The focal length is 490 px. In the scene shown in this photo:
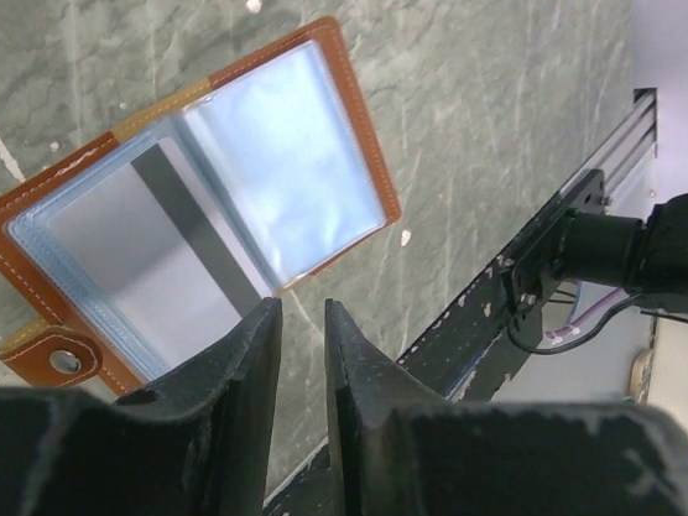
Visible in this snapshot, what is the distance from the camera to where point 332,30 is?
0.194 m

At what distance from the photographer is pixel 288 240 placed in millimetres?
222

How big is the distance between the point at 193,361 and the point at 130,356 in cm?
10.6

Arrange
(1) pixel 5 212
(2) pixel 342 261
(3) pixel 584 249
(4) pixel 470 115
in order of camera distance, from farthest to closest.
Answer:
(3) pixel 584 249 > (4) pixel 470 115 > (2) pixel 342 261 > (1) pixel 5 212

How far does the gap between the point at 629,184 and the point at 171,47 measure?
22.94 inches

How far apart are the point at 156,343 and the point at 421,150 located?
0.198 meters

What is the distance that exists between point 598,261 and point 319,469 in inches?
11.52

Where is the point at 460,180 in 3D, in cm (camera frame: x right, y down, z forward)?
(8.1, -5.4, 34.1)

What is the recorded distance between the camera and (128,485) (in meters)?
0.040

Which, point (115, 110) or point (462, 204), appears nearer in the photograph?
point (115, 110)

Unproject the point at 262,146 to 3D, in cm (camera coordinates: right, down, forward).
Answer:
(-3.3, -4.6, 19.7)

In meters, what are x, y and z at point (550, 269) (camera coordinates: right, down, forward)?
(0.185, 0.010, 0.444)

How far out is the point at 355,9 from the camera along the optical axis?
9.79 inches

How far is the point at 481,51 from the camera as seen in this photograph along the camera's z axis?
1.103 ft

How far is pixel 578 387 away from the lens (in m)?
0.590

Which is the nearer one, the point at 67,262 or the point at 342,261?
the point at 67,262

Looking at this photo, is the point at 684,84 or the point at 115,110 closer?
the point at 115,110

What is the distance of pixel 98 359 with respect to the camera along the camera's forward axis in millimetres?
150

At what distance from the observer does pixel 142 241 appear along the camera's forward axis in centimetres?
17.7

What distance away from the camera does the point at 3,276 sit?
0.516 ft

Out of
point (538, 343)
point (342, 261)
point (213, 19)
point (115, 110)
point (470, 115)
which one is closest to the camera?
point (115, 110)

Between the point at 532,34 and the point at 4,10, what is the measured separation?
36.1 cm

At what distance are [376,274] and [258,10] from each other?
157mm
